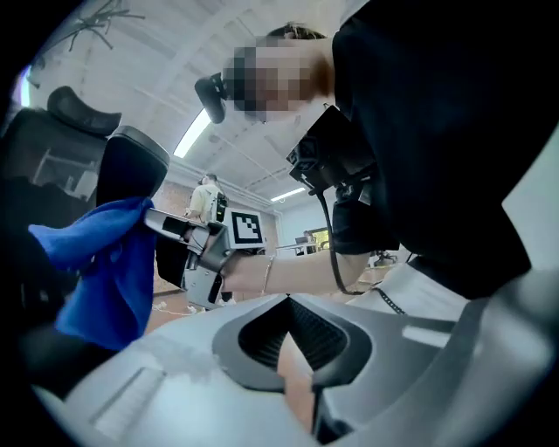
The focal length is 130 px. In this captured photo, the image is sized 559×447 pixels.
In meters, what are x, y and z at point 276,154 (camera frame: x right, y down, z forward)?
(-0.176, -1.765, 2.916)

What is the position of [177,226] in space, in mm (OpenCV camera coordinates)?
(-155, -2, 161)

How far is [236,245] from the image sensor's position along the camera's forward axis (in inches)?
7.18

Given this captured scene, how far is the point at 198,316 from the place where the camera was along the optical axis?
0.064m

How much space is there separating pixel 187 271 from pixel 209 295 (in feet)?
0.157

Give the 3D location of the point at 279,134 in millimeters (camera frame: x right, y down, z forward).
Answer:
(-97, -1944, 2366)

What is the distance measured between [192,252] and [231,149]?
322.1 centimetres

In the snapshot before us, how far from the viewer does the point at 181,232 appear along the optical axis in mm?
163

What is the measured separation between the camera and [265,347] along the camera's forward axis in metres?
0.071

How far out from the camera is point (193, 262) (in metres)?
0.168

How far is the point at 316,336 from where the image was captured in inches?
2.79

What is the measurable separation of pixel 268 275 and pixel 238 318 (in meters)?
0.144

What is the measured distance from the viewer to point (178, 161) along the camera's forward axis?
2288 mm

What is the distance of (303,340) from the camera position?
0.267ft

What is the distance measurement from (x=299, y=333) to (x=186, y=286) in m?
0.169

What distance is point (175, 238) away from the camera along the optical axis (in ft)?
0.523

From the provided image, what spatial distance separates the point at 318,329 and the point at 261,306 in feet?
0.135
